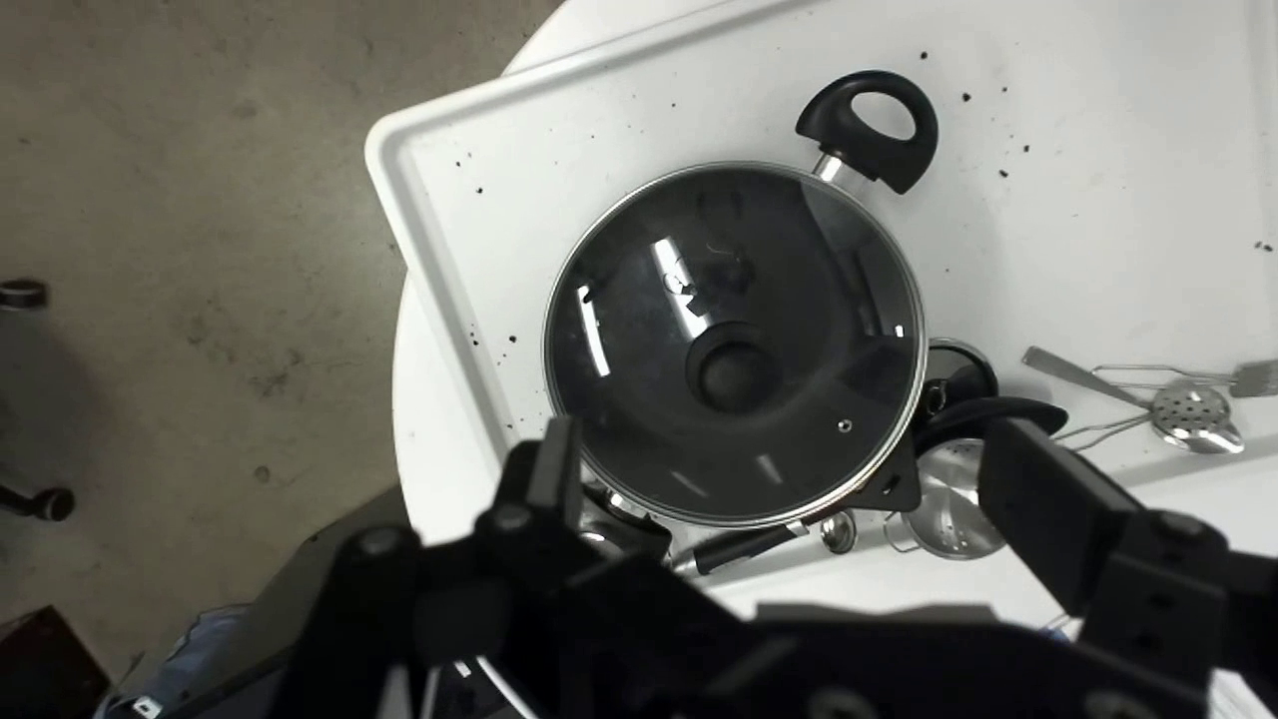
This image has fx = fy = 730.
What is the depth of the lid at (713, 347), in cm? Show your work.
Actual size ≈ 24.8 cm
Opposite edges: (547, 370), (919, 320)
Apparent size = sqrt((919 - 547)^2 + (370 - 320)^2) = 375 px
Depth = focal length * actual size / apparent size = 730 * 24.8 / 375 = 48.3 cm
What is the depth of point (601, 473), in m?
0.505
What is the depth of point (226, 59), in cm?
125.3
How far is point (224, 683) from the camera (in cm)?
110.9
